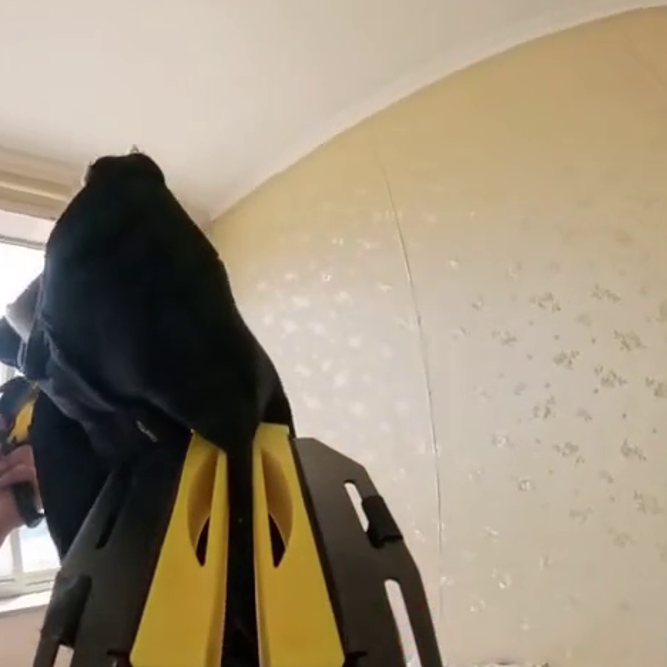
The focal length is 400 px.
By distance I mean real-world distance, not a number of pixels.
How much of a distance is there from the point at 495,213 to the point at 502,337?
45.6cm

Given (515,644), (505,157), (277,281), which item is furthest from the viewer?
(277,281)

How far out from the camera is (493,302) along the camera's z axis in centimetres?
138.3

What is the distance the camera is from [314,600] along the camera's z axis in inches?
2.43

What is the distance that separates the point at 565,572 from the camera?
39.87 inches

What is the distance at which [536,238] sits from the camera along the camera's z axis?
1334 millimetres

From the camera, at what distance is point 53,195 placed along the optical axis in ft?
5.888

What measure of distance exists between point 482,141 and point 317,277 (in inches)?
36.72

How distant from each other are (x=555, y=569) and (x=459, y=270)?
104.9cm

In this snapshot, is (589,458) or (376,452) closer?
(589,458)

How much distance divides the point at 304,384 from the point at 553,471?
1098 millimetres

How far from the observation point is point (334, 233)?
74.79 inches

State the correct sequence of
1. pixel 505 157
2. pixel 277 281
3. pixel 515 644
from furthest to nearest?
pixel 277 281
pixel 505 157
pixel 515 644

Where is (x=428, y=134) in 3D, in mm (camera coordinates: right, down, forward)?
(433, -861, 1676)

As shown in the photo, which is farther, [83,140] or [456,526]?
[83,140]

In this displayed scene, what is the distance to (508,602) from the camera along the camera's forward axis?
1077mm

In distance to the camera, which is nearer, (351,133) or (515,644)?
(515,644)

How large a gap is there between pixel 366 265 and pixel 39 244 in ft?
5.855

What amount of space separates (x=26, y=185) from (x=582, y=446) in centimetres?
266.0

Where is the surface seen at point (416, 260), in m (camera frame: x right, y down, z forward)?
(0.330, -0.292, 1.603)

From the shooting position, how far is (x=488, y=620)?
1.089 meters

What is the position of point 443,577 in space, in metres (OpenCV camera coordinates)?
(0.432, 0.817, 1.226)

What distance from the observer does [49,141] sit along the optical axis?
167.8 centimetres
